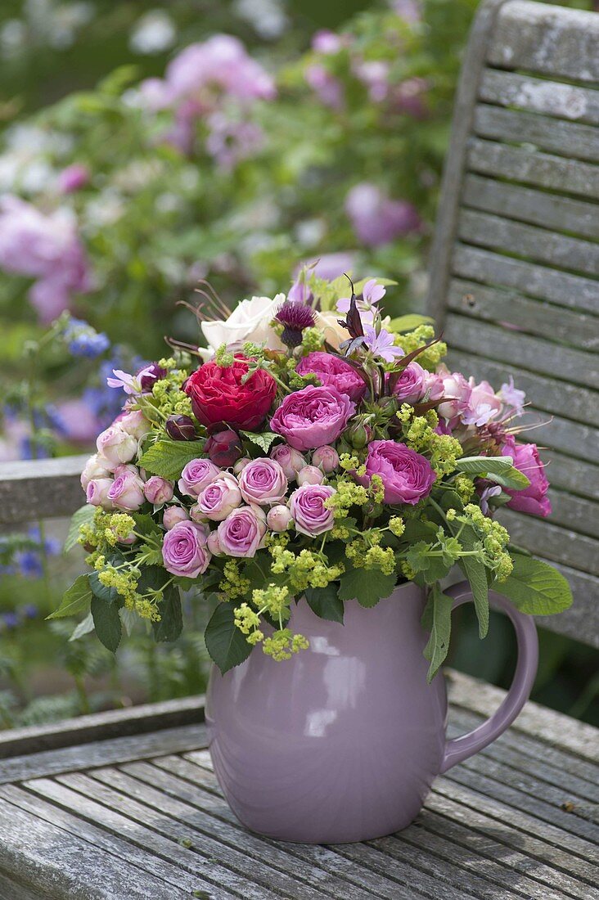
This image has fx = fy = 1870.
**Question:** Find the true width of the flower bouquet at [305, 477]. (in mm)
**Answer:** 326

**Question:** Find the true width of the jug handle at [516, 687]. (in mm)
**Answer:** 82

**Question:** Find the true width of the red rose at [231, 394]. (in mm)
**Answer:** 61

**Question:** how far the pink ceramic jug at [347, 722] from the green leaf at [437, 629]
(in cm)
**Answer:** 9.6

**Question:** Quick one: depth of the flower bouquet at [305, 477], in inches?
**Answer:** 50.5

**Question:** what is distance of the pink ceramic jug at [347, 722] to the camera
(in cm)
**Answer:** 134.4

